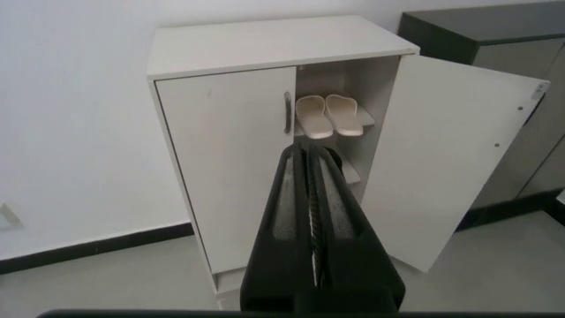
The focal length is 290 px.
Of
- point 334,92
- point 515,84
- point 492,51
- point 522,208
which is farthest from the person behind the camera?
point 522,208

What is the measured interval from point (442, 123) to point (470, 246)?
0.706 meters

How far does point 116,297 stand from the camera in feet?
2.856

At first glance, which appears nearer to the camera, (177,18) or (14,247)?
(177,18)

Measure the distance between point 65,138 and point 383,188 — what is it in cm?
78.4

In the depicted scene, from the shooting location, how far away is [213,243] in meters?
0.692

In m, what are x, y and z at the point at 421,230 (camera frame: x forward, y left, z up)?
(0.730, -0.355, -0.172)

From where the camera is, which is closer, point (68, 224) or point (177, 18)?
point (177, 18)

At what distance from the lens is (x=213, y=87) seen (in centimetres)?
44.6

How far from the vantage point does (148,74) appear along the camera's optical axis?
1.326 ft

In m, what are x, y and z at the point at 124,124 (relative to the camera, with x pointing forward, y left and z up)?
(0.717, 0.387, 0.092)

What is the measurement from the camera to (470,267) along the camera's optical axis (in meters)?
0.971

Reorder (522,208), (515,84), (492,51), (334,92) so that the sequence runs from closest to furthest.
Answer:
(515,84) → (492,51) → (334,92) → (522,208)

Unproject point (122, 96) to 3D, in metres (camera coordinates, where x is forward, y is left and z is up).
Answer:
(0.674, 0.370, 0.152)

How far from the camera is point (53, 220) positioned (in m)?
0.843

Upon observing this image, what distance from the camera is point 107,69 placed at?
631 millimetres

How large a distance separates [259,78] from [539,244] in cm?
121.1

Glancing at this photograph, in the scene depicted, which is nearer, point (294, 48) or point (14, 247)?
point (294, 48)

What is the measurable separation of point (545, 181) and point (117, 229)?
1.488 m

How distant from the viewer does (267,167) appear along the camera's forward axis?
0.587 m

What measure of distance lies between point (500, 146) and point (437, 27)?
0.289m

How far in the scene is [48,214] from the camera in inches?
32.51

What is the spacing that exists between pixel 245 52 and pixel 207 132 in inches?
5.70
